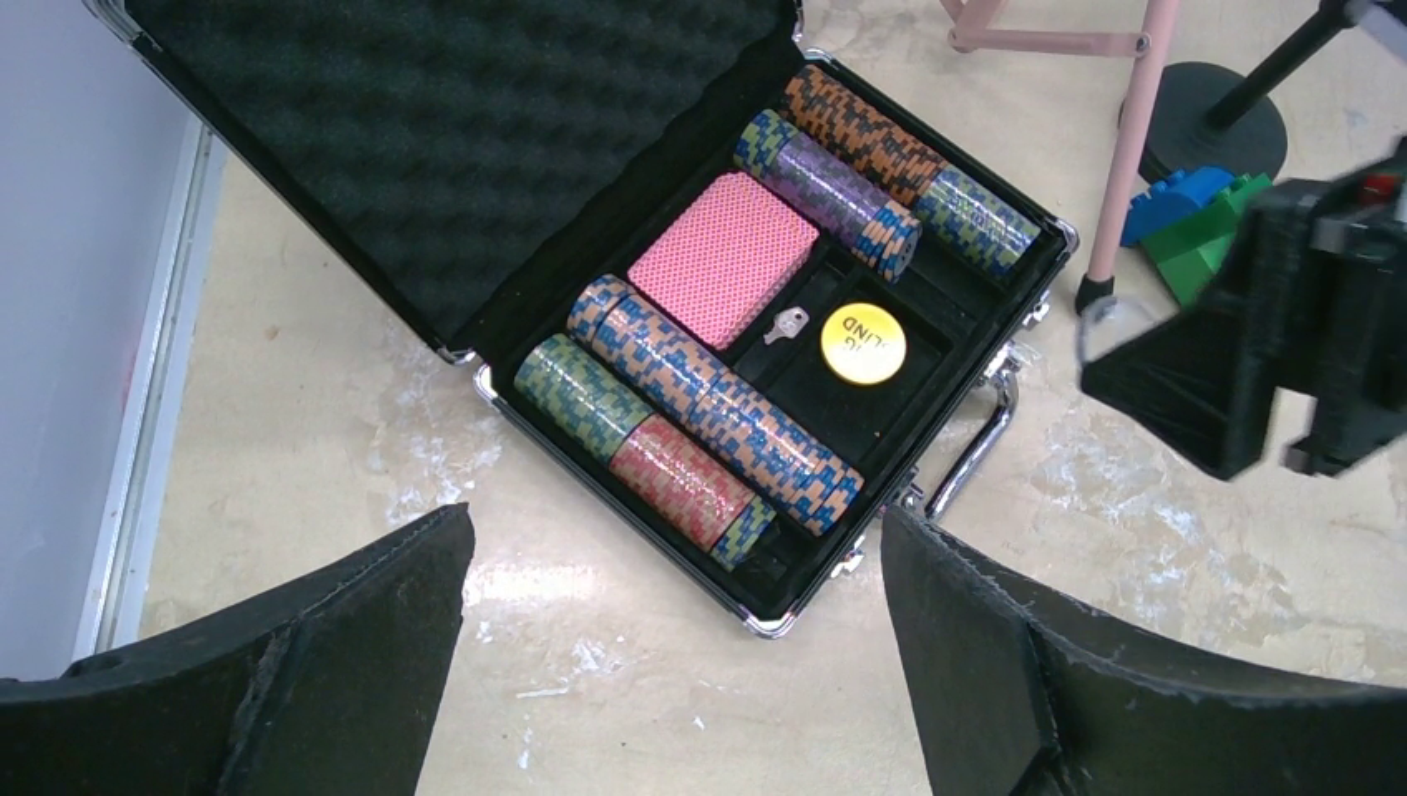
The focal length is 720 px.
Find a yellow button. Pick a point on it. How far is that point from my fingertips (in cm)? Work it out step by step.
Where the fingertips would meet: at (676, 521), depth ≈ 14.8 cm
Yellow button: at (861, 332), depth ≈ 41.7 cm
Ahead = object depth - fingertip depth = 41.7 - 14.8 = 26.9 cm
Right of the fingertips ≈ 9.4 cm
Down from the fingertips ≈ -6.6 cm
Straight-line distance = √(ahead² + right² + down²) = √(26.9² + 9.4² + (-6.6)²) = 29.2 cm
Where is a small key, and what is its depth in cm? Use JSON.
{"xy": [788, 322], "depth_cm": 42.0}
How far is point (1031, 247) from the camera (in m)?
0.41
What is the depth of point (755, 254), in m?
0.41
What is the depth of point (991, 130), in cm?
48.0
